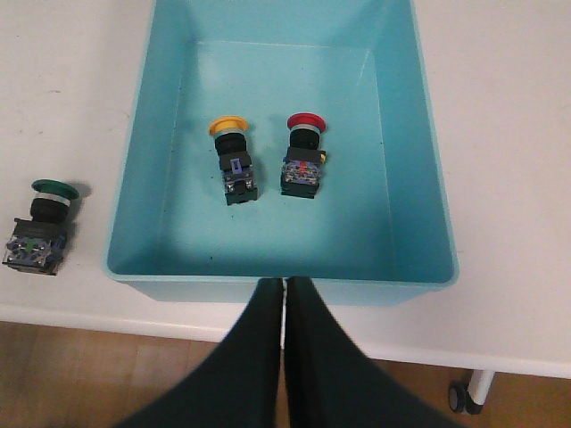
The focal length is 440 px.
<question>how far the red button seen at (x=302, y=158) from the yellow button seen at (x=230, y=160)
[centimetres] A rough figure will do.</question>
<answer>7 centimetres</answer>
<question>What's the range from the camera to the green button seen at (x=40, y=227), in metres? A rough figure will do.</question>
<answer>0.36 metres</answer>
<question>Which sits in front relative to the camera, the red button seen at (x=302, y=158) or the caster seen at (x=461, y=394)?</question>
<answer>the red button</answer>
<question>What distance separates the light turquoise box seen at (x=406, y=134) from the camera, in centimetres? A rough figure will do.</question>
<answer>39 centimetres</answer>
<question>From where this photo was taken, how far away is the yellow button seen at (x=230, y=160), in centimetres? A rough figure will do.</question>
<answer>39 centimetres</answer>
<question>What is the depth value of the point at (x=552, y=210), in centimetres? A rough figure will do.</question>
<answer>44 centimetres</answer>
